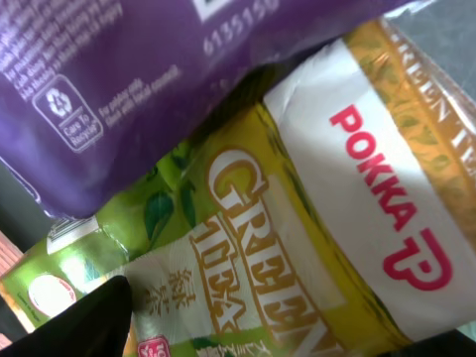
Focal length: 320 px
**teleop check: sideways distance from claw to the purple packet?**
It's 2.7 cm left.

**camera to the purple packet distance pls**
About 5.4 cm from the camera.

